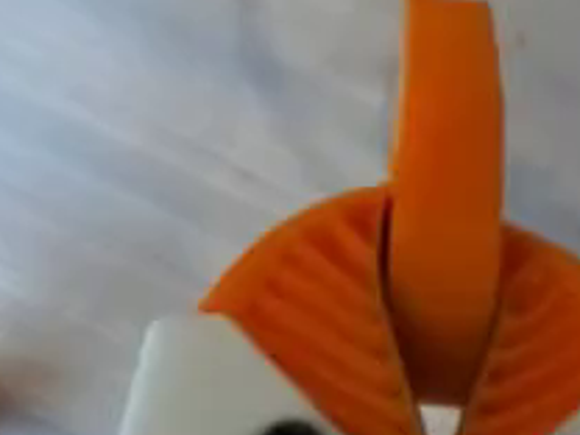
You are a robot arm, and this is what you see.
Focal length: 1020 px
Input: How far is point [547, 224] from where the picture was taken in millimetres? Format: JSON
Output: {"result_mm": 300}
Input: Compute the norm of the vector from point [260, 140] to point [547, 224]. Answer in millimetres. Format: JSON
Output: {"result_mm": 89}
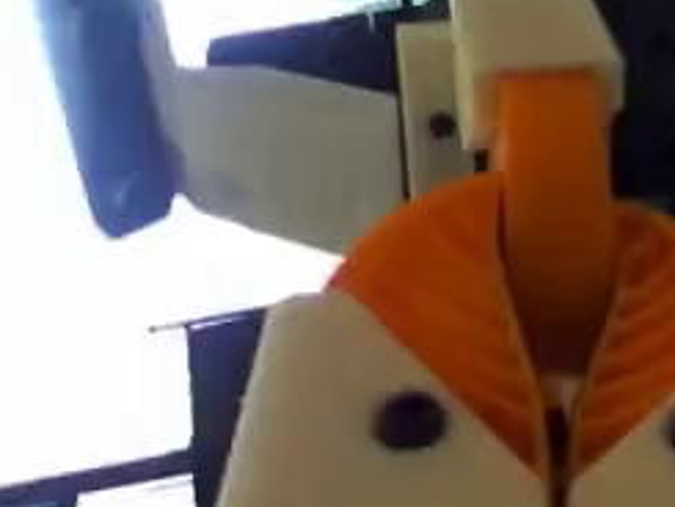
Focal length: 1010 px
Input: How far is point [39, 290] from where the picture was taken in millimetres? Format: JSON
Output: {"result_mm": 2840}
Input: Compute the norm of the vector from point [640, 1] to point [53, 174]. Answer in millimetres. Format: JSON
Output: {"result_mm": 2711}
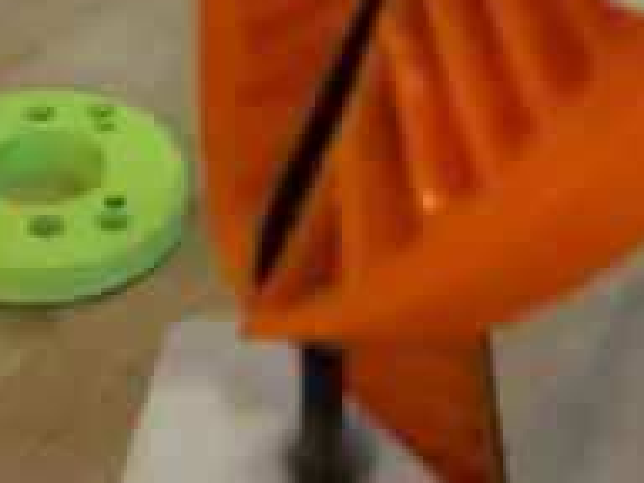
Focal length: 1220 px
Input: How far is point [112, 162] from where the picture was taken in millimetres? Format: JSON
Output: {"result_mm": 408}
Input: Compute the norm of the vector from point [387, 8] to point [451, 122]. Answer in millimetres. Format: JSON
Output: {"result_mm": 17}
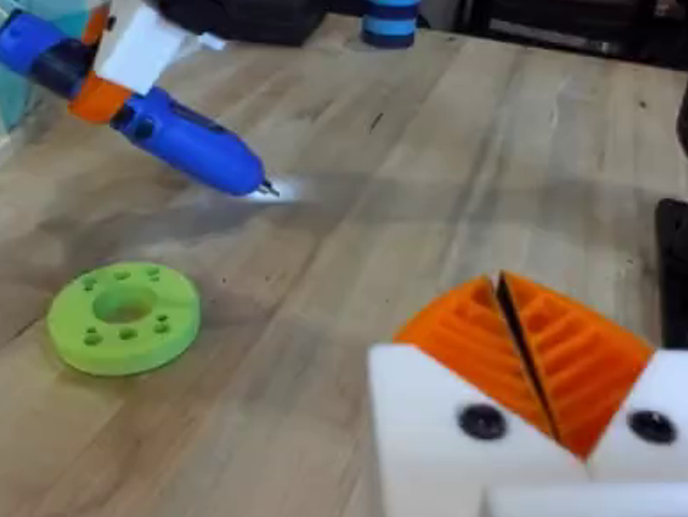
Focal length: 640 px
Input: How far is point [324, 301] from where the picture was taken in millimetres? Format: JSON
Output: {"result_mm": 439}
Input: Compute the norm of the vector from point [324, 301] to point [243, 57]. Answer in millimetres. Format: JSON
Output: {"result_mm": 478}
